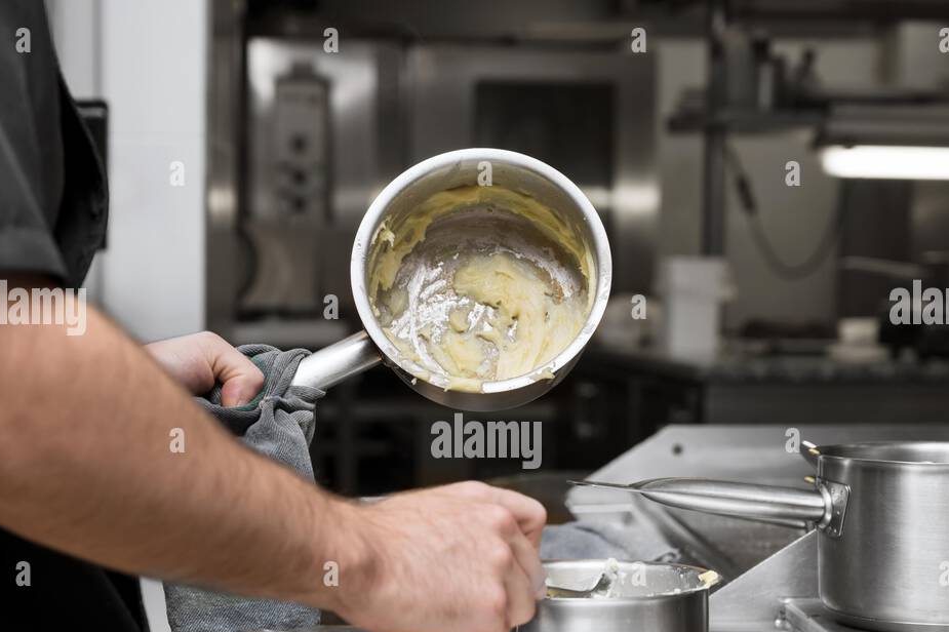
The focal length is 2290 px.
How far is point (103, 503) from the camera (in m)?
1.202
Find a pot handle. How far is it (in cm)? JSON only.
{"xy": [747, 499], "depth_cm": 161.8}
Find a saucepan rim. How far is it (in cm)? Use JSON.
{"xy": [940, 445], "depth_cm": 166.0}
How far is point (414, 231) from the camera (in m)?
1.585
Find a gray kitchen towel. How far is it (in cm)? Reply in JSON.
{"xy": [232, 614], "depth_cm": 150.8}
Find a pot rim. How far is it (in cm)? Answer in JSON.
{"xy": [477, 158], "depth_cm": 151.1}
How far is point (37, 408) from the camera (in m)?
1.167
